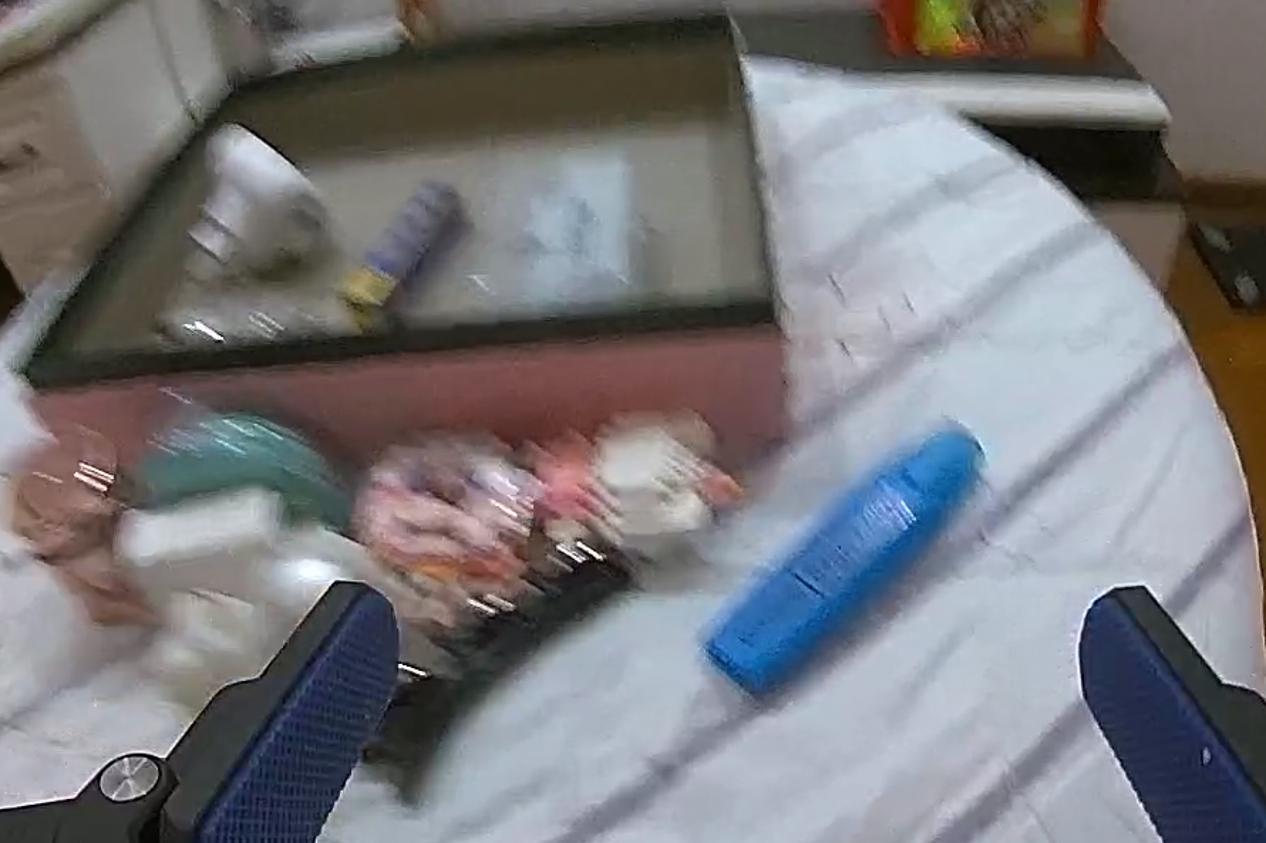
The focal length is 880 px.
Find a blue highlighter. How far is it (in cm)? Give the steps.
Position in the image: (895, 512)
Edge pixels: (818, 525), (883, 592)
Size in pixels = √((883 - 818)² + (592 - 525)²) = 93 px
Physical size ≈ 2.6 cm
Distance = focal length × physical size / size in pixels = 880 × 2.6 / 93 = 24.6 cm
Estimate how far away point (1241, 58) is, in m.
1.393
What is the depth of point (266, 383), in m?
0.250
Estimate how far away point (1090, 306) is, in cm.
31.7
